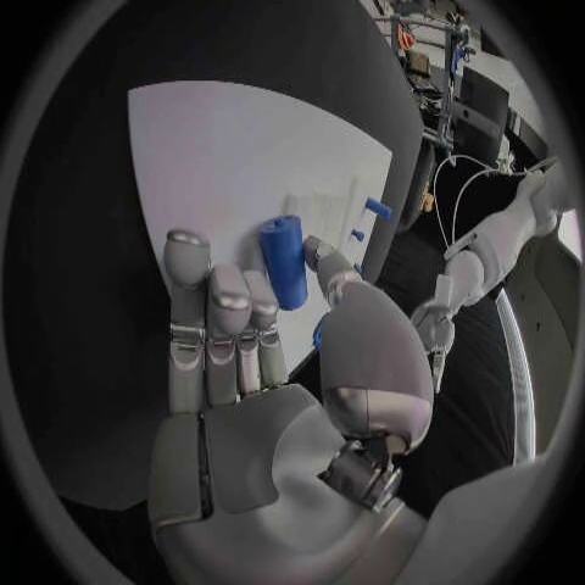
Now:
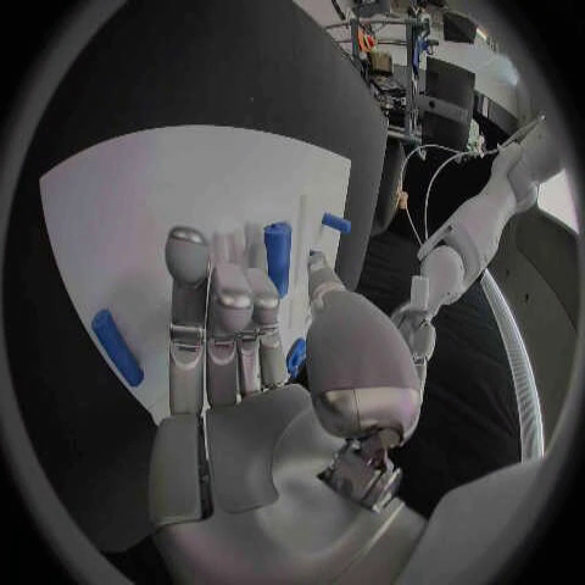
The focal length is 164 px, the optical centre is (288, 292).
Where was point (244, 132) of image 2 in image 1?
[320, 106]
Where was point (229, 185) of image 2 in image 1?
[304, 149]
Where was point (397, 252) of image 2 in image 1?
[418, 254]
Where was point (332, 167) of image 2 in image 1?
[374, 155]
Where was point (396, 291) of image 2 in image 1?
[413, 292]
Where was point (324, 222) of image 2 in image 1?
[367, 205]
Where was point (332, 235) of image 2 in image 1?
[369, 220]
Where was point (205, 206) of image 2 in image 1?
[284, 161]
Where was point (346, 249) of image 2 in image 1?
[377, 237]
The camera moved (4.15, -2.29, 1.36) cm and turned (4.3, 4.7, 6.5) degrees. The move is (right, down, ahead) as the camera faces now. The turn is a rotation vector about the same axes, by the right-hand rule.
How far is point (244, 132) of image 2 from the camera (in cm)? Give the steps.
Same point in image 1: (320, 106)
Lens distortion: too large to triangulate
Depth by eye: about 11.1 cm
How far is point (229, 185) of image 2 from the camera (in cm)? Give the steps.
Same point in image 1: (304, 149)
Lens distortion: too large to triangulate
Depth by eye: about 12.1 cm
